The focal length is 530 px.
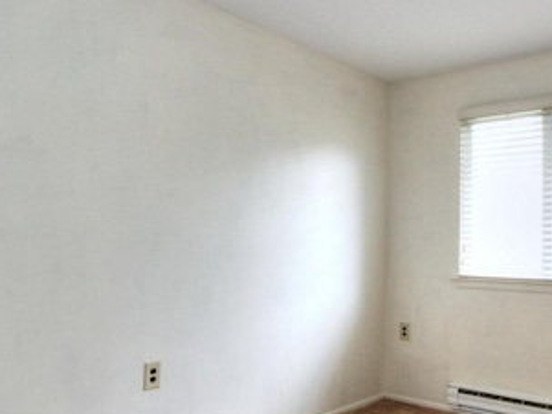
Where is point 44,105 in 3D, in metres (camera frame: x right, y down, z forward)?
(-0.86, -0.39, 2.26)

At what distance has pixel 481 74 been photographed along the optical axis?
3.35m

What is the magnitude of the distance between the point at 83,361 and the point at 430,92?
8.80ft

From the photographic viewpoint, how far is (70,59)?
234cm

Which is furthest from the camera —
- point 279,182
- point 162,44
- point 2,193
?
point 279,182

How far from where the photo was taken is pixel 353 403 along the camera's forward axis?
137 inches

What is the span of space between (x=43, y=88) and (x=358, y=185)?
1999 mm

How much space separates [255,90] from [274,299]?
3.80 feet

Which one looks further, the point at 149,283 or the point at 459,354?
the point at 459,354

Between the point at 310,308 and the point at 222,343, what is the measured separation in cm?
68

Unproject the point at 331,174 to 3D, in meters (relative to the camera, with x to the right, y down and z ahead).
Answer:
(0.37, -0.20, 3.41)

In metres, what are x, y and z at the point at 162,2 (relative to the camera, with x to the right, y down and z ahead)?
(-0.50, -0.94, 2.63)

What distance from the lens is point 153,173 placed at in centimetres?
255

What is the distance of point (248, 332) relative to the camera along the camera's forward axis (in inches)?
114

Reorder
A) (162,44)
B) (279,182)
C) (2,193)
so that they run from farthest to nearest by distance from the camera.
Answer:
(279,182), (162,44), (2,193)

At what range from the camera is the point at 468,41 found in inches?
117

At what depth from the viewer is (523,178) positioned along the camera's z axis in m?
3.10

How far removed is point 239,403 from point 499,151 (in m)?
2.16

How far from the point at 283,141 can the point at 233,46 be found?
1.88 ft

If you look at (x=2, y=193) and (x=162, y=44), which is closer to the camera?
(x=2, y=193)

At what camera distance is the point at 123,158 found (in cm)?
246

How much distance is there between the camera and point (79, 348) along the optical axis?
7.48ft

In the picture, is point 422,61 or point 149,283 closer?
point 149,283
